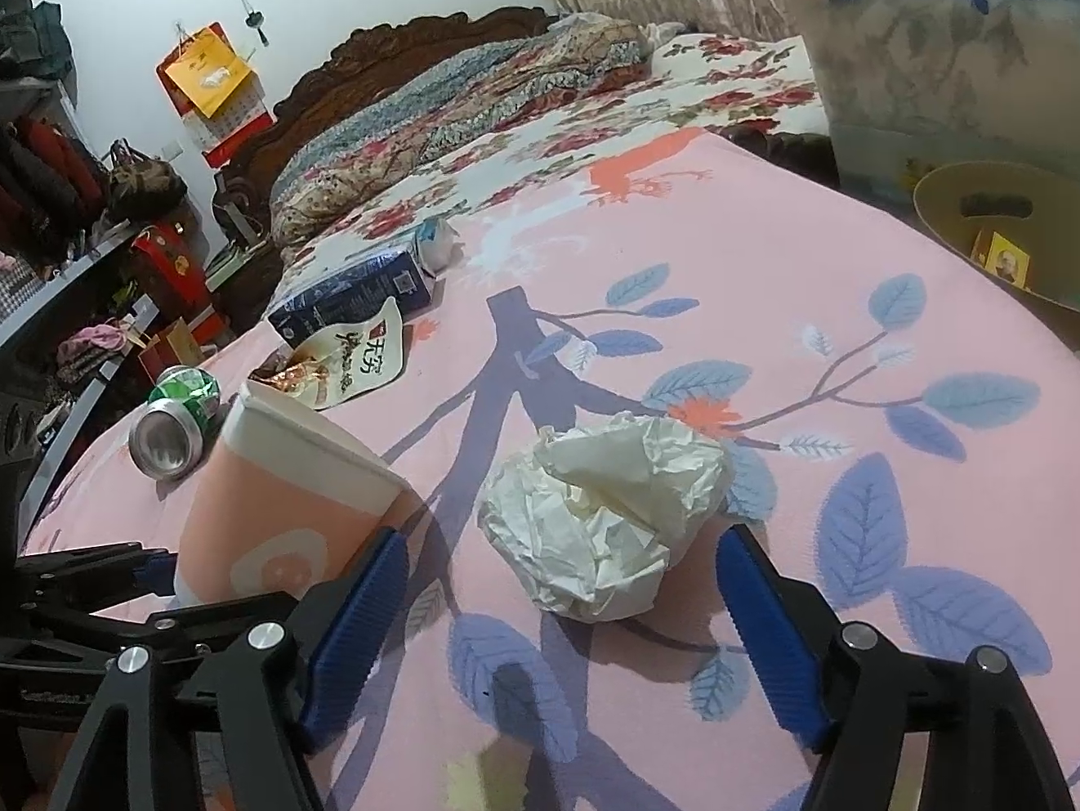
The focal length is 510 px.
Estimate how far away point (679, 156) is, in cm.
41.7
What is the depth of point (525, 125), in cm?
123.0
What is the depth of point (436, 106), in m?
1.609
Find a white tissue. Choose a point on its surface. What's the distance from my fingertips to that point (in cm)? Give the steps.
Where the fingertips would meet: at (565, 550), depth ≈ 12.9 cm
White tissue: at (591, 515), depth ≈ 11.7 cm
Forward = object depth - fingertip depth = 11.7 - 12.9 = -1.2 cm
Right of the fingertips ≈ 0.6 cm
Down from the fingertips ≈ -1.2 cm
Total distance = √(forward² + right² + down²) = √((-1.2)² + 0.6² + (-1.2)²) = 1.8 cm
